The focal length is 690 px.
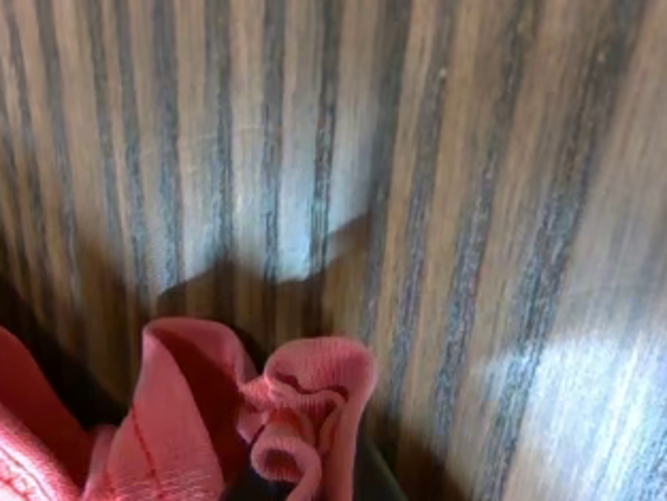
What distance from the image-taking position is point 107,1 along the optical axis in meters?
0.09

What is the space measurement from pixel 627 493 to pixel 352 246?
0.181 feet

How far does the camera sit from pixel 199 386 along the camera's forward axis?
0.349 feet

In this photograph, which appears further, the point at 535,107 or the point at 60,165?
the point at 60,165

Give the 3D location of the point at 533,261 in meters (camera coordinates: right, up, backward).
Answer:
(0.026, -0.001, -0.090)

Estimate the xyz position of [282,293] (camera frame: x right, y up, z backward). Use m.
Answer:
(-0.008, -0.006, -0.104)

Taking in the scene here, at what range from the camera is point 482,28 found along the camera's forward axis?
77mm

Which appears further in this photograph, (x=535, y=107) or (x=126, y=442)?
(x=126, y=442)

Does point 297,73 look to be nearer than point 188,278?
Yes

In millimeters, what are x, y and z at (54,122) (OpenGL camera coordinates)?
(-41, 19, -100)

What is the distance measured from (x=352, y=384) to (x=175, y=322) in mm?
33

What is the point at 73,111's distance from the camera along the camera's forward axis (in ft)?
0.32

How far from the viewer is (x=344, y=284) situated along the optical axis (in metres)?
0.10

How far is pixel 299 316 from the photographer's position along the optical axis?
106mm

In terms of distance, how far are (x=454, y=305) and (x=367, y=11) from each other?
1.63 inches

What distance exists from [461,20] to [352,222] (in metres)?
0.03

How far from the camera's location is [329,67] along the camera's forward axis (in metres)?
0.08

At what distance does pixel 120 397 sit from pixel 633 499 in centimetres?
8.7

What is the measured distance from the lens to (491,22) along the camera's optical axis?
0.08 m

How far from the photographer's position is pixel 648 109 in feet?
0.25

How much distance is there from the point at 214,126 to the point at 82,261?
0.120ft
